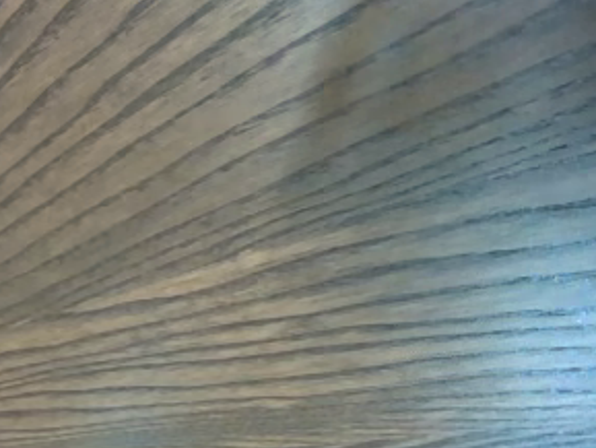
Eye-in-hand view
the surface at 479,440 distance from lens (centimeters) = 19.1
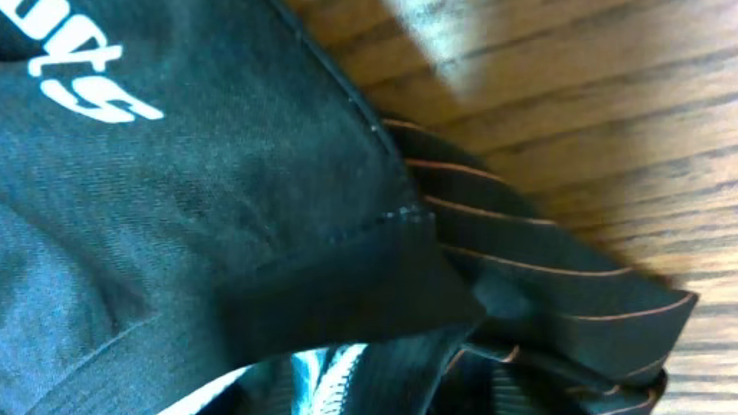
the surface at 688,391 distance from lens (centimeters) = 9.7
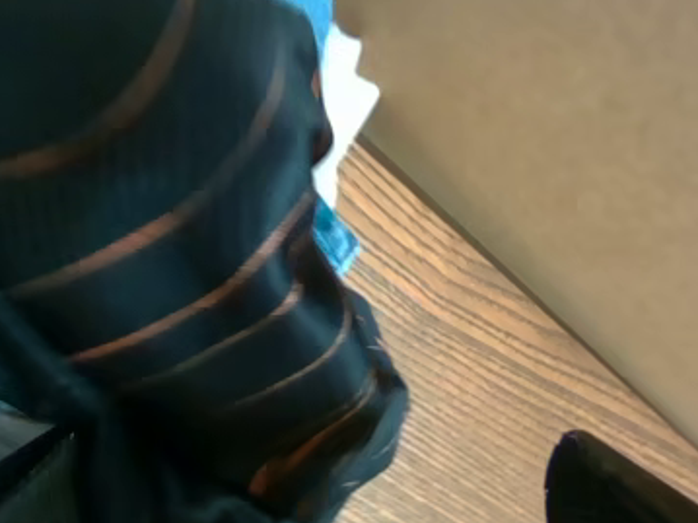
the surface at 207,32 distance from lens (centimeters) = 8.0
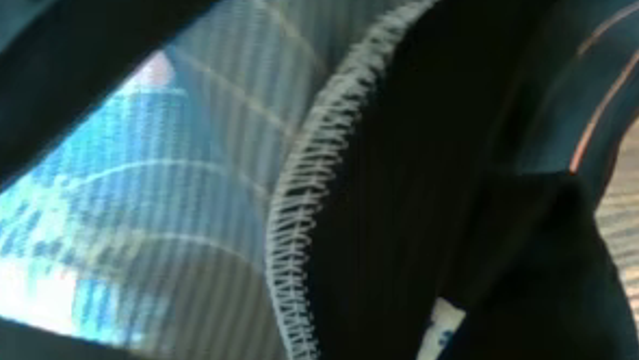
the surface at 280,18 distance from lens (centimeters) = 13.5
